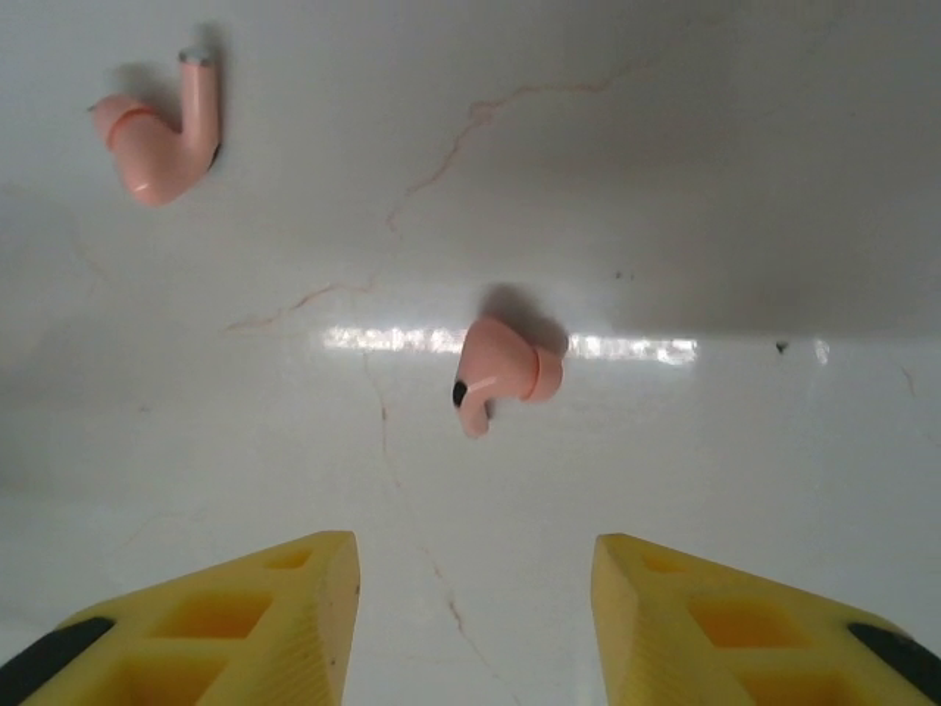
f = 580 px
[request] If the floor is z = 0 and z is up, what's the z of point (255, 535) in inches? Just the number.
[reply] 0.0
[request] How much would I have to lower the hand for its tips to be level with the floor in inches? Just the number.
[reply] 1.9
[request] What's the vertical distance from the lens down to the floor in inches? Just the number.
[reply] 4.3
